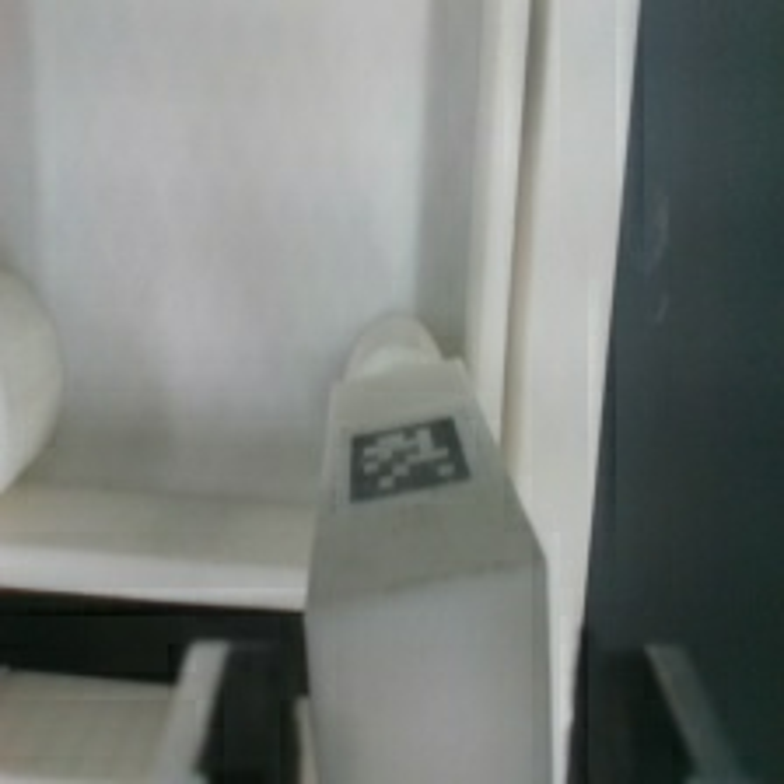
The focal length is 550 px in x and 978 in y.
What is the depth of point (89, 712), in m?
0.159
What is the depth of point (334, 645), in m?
0.063
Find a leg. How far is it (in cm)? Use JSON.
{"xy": [414, 491], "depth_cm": 8.1}
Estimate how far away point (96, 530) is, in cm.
14.4
